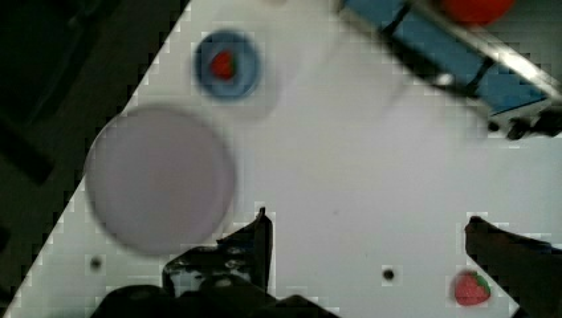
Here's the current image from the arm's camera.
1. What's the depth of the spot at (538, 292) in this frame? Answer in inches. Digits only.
4.9
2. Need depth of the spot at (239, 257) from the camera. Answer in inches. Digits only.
4.7
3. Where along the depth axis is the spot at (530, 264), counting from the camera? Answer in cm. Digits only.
12.7
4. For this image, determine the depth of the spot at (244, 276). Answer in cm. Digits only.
10.9
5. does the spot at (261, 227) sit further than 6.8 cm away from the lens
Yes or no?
yes
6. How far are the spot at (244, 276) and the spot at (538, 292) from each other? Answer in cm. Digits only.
8.9
